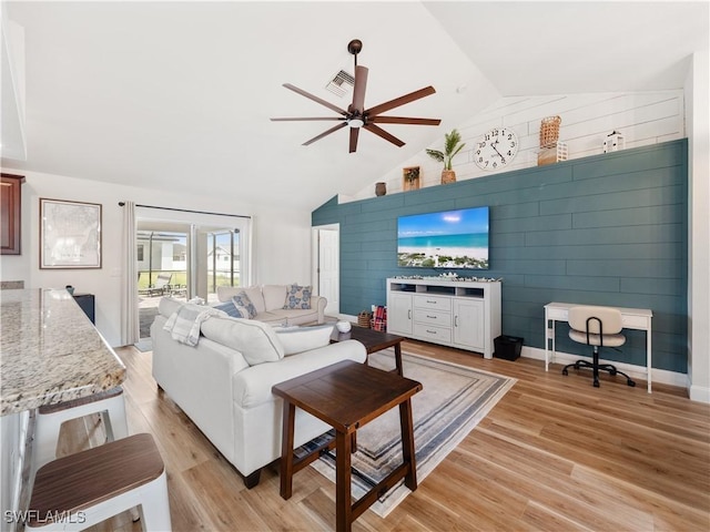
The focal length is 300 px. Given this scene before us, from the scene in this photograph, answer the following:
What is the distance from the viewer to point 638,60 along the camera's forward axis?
9.39 ft

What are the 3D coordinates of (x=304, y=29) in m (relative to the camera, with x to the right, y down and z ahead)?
(-0.47, -2.18, 2.79)

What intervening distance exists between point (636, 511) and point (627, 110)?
3945 mm

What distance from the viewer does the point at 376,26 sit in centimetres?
292

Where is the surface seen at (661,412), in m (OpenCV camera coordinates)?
(2.56, 1.23, 2.53)

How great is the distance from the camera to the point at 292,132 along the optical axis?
418 centimetres

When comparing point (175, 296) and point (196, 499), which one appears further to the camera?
point (175, 296)

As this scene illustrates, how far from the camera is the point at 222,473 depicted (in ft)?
6.05

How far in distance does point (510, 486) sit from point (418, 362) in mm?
2017

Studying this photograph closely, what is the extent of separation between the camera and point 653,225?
317 cm

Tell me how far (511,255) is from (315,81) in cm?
331

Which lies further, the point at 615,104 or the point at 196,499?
the point at 615,104

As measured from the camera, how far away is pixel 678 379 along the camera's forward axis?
3.03 meters

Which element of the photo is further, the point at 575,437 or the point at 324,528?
the point at 575,437

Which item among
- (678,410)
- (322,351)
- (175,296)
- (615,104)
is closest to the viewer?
(322,351)

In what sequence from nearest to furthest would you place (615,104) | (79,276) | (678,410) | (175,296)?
(678,410), (615,104), (79,276), (175,296)

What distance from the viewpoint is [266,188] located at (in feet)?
18.1

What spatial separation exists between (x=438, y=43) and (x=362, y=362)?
11.3 feet

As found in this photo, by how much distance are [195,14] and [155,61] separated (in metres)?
0.64

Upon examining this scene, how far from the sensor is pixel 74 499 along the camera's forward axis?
2.64ft

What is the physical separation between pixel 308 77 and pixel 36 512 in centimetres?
371

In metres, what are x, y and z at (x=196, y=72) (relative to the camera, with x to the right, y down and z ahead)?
(-1.56, -1.91, 2.99)

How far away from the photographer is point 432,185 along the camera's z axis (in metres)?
5.15
